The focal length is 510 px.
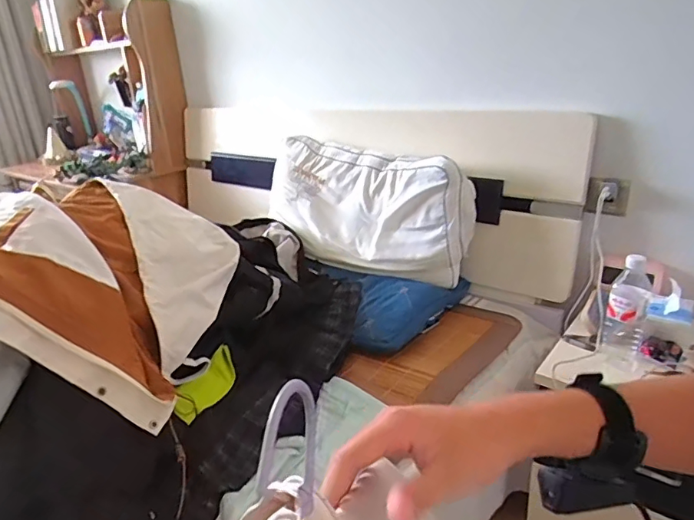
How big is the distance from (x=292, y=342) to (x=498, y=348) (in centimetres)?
47.8

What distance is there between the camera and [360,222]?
1.449 metres

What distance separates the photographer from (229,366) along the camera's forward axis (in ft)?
3.191

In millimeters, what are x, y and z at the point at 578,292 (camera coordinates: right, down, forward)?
(589, 83, 1289)

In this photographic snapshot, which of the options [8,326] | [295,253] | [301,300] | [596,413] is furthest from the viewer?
[295,253]

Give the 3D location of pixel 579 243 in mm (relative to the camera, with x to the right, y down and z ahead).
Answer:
(603, -42, 1310)

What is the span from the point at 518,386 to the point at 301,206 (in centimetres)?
79.9

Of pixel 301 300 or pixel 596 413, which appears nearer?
pixel 596 413

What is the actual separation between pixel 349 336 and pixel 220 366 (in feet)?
1.093

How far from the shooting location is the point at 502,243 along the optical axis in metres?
1.418

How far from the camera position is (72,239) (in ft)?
2.499

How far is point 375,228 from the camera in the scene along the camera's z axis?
1.418 meters

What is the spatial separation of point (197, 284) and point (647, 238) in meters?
1.008

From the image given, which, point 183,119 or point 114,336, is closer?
point 114,336

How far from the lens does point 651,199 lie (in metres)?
1.189

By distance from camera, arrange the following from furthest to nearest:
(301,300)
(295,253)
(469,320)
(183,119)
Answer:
1. (183,119)
2. (295,253)
3. (469,320)
4. (301,300)

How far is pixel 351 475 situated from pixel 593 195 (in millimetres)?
1170

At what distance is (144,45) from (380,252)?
1282 mm

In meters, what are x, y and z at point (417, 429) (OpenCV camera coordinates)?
(0.049, 0.118, 0.350)

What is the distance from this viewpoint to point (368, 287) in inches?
51.07

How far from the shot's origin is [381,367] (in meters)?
1.091

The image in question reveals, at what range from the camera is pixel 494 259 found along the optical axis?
1.467 m

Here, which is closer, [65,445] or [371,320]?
[65,445]
